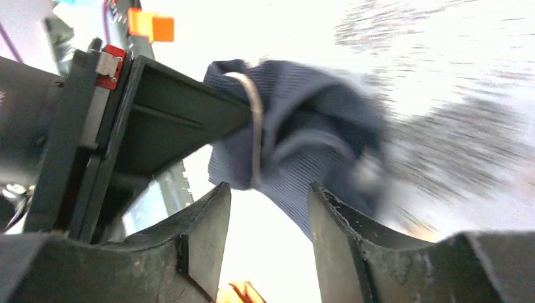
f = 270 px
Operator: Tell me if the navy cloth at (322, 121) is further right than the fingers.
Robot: Yes
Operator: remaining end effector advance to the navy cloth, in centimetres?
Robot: Approximately 3 cm
